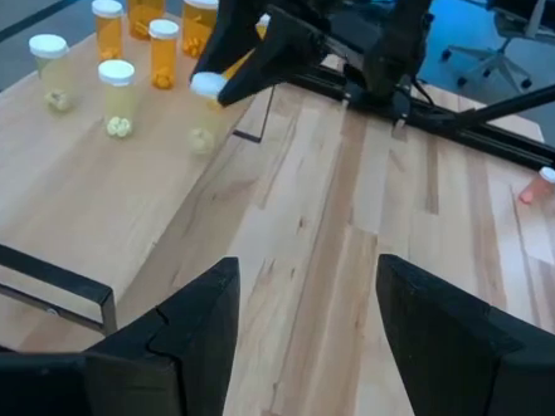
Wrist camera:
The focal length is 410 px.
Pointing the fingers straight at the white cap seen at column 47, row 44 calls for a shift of 19 cm to the left and 6 cm up.
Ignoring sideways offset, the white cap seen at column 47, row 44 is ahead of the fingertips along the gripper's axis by 25 cm.
